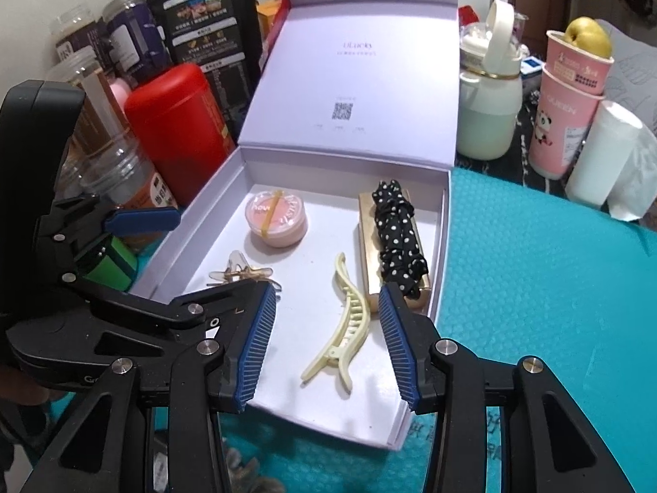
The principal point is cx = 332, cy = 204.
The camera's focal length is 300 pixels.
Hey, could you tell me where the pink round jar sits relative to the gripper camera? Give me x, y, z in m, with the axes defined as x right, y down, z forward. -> (-0.046, 0.004, 0.266)
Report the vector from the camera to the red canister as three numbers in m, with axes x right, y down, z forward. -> (-0.151, -0.088, 0.268)
